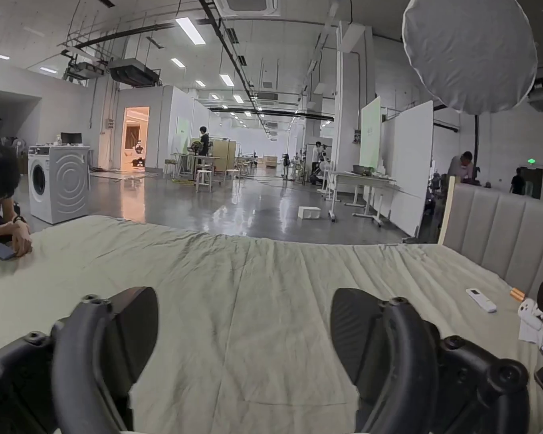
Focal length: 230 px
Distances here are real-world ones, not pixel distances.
Input: how far apart the spot at pixel [54, 217] and the spot at pixel [245, 260]
Output: Estimated: 2.23 m.
Input: distance from camera to the spot at pixel [54, 217]?
Output: Maybe 1.59 m.
Input: Need depth of the spot at pixel [245, 260] from the camera.
Output: 0.80 m from the camera.
Input: From the camera, how far is the spot at pixel [147, 127]?
Output: It's roughly 6.15 m from the lens.
Input: Out of the spot at pixel [177, 62] and the spot at pixel [228, 0], which one is the farther away?
Output: That's the spot at pixel [177, 62].
Input: Tell me if the spot at pixel [263, 338] is farther away than the spot at pixel [386, 264].
Output: no
